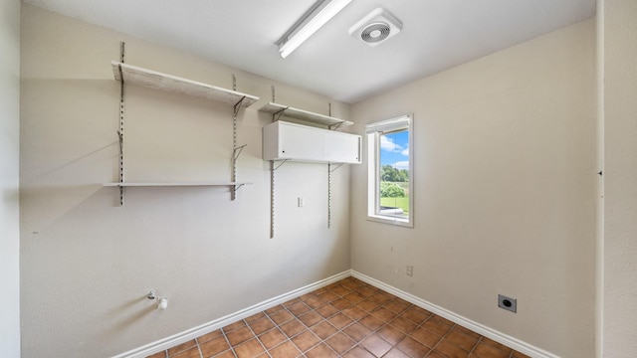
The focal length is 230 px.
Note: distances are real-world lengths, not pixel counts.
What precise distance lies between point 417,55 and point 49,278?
3.19 metres

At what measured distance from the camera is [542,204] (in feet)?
5.80

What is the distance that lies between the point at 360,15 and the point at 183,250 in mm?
2272

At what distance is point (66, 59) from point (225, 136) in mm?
1108

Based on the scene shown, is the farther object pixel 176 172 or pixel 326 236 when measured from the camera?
pixel 326 236

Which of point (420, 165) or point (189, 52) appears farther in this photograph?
point (420, 165)

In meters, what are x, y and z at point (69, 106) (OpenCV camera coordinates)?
(-1.67, -0.48, 1.55)

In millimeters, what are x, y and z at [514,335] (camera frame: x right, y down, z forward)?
(1593, 1277, 1888)

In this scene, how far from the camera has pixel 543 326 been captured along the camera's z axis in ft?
5.75

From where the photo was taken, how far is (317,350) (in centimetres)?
188

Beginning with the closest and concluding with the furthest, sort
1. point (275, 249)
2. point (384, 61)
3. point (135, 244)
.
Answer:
point (135, 244), point (384, 61), point (275, 249)

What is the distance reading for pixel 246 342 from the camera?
196 centimetres

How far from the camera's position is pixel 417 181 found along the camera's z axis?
2.54 meters

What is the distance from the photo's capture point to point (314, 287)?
2875 mm

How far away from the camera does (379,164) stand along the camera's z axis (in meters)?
3.13

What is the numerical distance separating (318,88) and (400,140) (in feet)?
3.84

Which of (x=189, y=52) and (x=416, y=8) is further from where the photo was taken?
(x=189, y=52)

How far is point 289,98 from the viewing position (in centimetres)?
265

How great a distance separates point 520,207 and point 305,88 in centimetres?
239

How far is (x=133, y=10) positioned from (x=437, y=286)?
11.1 feet

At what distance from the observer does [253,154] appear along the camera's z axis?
2.38 m

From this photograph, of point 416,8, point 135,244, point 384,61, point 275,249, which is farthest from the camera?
point 275,249

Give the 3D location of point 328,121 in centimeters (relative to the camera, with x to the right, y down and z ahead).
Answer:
(13, -71, 287)
